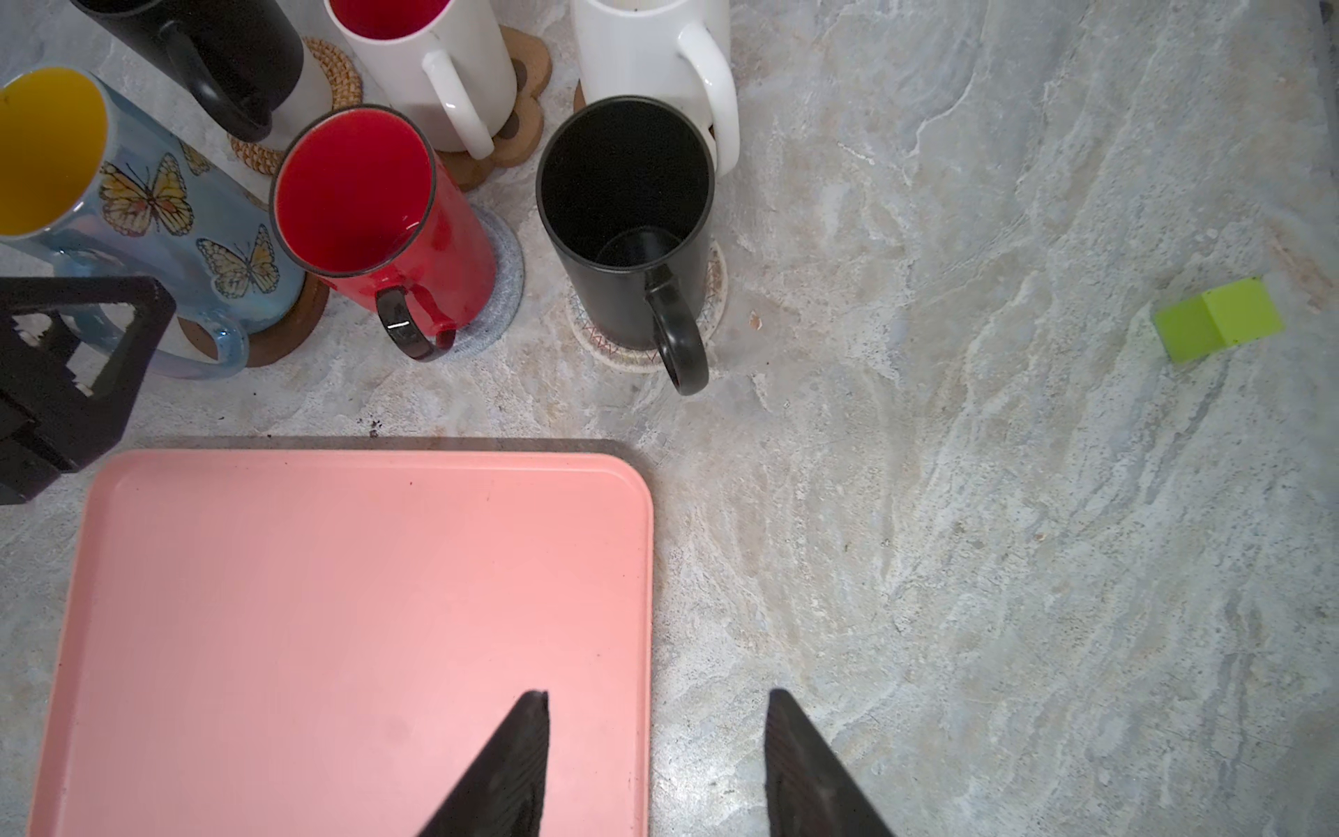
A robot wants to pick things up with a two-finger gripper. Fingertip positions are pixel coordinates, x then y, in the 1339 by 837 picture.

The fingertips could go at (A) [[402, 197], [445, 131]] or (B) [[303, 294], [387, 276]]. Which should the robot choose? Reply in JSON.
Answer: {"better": "A", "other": "slips"}

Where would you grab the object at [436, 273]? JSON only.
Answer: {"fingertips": [[379, 327], [481, 193]]}

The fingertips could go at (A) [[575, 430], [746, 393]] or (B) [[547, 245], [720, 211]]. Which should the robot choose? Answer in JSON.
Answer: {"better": "B", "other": "slips"}

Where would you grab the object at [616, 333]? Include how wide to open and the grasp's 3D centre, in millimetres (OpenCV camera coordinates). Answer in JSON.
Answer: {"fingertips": [[552, 271], [725, 223]], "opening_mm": 90, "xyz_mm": [-4, -96, 237]}

